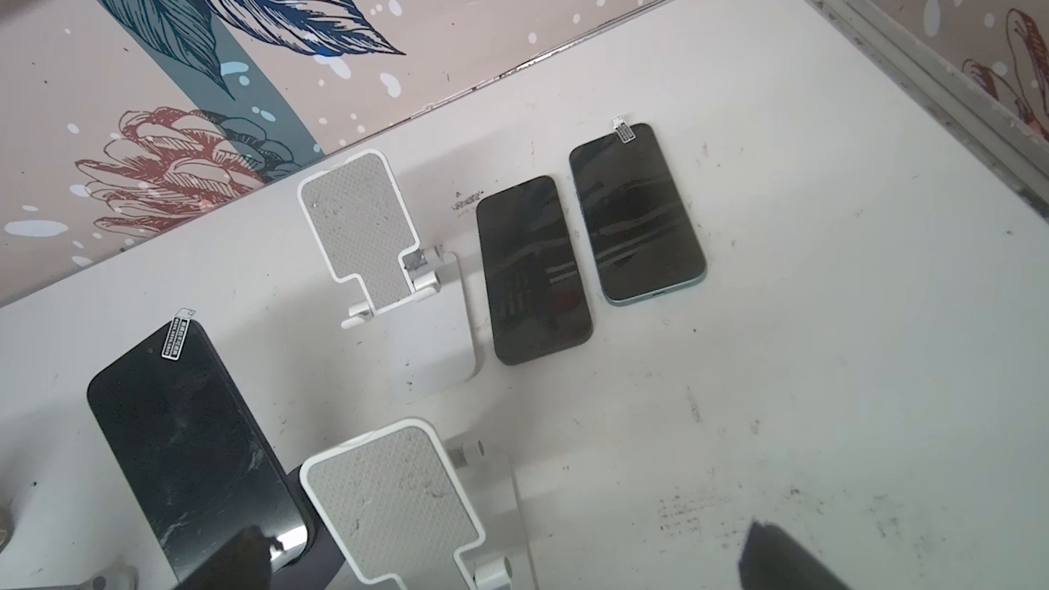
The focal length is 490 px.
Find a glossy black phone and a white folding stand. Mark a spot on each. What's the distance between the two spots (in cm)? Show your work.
Glossy black phone: at (650, 260), depth ≈ 33.7 cm
White folding stand: at (406, 275), depth ≈ 32.4 cm
Difference in the image plane ≈ 16.7 cm
Depth difference = 33.7 − 32.4 = 1.3 cm
Distance = √(difference in the image plane² + depth difference²) = √(16.7² + 1.3²) = 16.8 cm
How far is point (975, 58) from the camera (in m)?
0.373
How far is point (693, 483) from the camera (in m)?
0.267
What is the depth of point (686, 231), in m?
0.339
